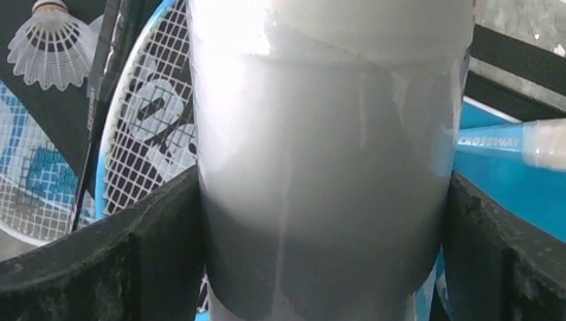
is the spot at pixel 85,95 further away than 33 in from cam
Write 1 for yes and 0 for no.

0

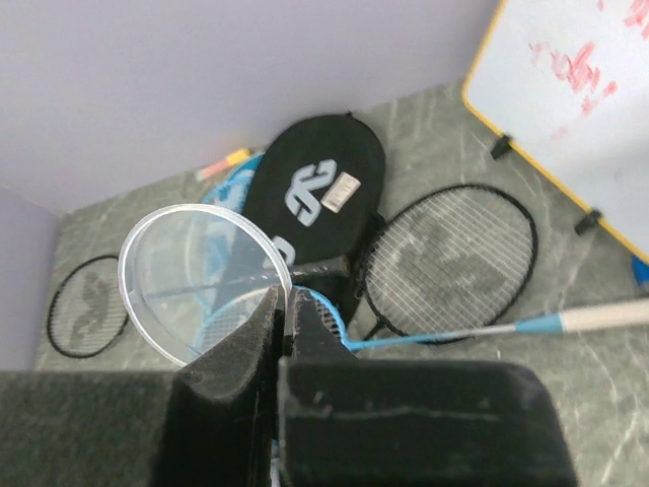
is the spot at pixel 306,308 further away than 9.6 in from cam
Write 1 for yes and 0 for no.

0

